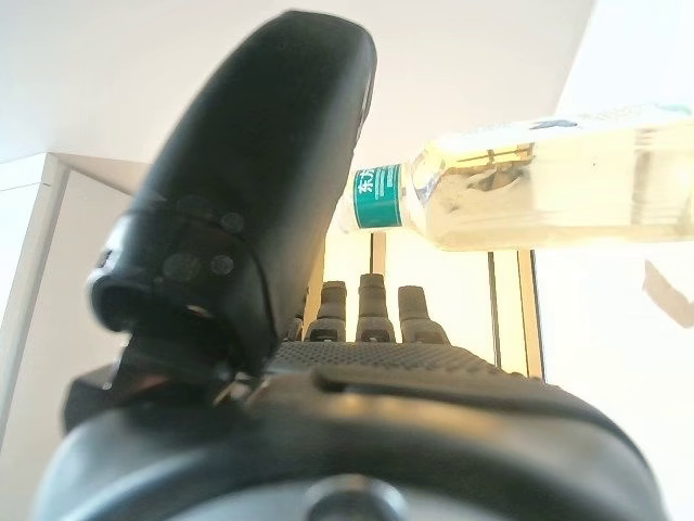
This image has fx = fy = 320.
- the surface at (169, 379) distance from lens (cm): 5.4
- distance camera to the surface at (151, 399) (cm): 5.4
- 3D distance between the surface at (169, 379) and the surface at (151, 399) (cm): 0.5
